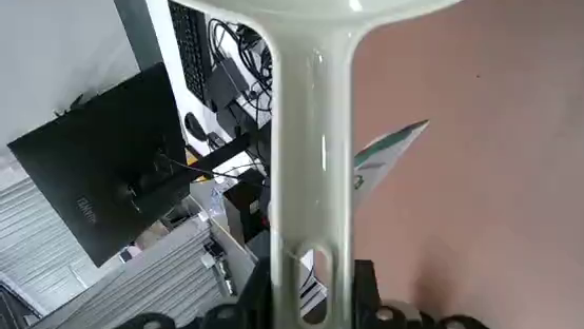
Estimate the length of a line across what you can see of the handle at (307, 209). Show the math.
Physical size ≈ 2.8 cm
Edges: (272, 209), (351, 209)
Size in pixels = 351 - 272 = 79 px
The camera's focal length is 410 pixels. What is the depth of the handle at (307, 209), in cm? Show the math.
Distance from the camera = focal length · physical size / size in pixels = 410 · 2.8 / 79 = 14.5 cm
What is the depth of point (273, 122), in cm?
14.8
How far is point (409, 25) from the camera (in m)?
0.54
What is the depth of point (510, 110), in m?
0.49
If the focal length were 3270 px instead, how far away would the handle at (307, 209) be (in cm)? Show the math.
Distance from the camera = focal length · physical size / size in pixels = 3270 · 2.8 / 79 = 115.9 cm
